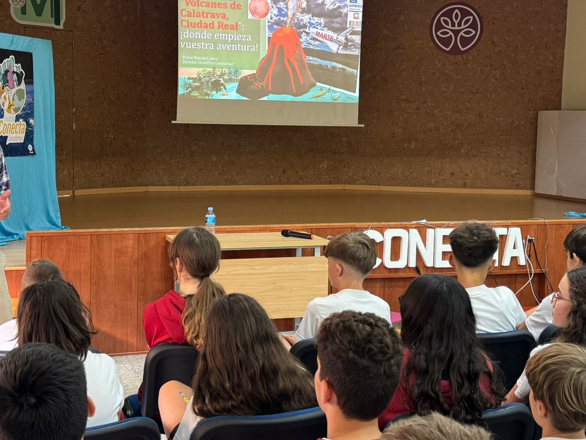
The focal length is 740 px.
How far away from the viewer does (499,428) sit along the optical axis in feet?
6.48

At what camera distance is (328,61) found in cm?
909

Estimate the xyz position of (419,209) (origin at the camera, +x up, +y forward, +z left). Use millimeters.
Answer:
(128, 8769, -1478)

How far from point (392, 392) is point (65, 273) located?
333cm

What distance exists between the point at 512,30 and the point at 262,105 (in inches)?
161

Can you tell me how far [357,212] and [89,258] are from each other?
4.18 m

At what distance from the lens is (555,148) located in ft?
33.9

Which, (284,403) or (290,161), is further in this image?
(290,161)

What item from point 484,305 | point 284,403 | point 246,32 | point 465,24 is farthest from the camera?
point 465,24

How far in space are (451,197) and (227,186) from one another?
3159 millimetres

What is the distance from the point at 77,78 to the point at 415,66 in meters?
4.76

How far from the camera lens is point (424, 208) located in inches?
348

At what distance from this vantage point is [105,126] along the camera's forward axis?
9.51m

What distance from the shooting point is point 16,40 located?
6007 mm

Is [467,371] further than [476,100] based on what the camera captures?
No

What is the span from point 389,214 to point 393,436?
690cm

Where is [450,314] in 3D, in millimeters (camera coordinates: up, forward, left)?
(-258, 2082, -433)

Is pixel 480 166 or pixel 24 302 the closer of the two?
pixel 24 302

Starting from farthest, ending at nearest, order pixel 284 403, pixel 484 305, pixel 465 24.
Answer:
pixel 465 24, pixel 484 305, pixel 284 403

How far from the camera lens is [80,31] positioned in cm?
899

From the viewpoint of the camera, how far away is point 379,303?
9.19 feet

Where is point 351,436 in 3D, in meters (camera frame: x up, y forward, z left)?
(-0.41, 1.45, -0.11)

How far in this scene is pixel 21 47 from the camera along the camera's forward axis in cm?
611
